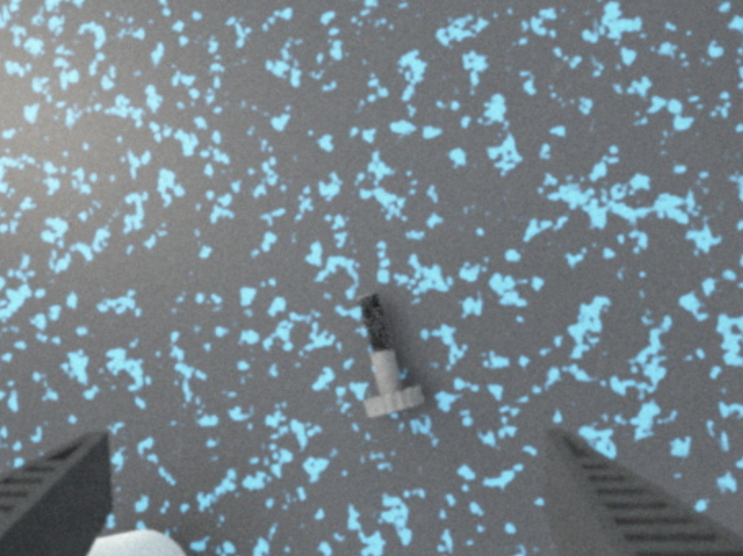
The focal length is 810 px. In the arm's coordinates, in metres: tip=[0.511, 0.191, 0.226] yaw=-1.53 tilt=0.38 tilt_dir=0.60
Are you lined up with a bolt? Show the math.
Bolt: at (385, 363)
Spot straight below the gripper: (473, 387)
Offset right in the picture ≈ -0.034 m
Offset up in the picture ≈ 0.010 m
Picture right, in the arm's axes = (cos(yaw), sin(yaw)) = (cos(-1.53), sin(-1.53)) = (0.041, -0.999)
Picture up, in the arm's axes = (-sin(yaw), cos(yaw)) = (0.999, 0.041)
Move = offset right × picture right + offset up × picture up = -0.034 × (0.041, -0.999) + 0.010 × (0.999, 0.041) = (0.009, 0.034) m
Goal = tip + move = (0.511, 0.191) + (0.009, 0.034) = (0.520, 0.225) m
Length of the move = √(0.009² + 0.034²) = 0.035 m
Lined up (within 0.02 m)? 0.035 ≥ 0.02, so no
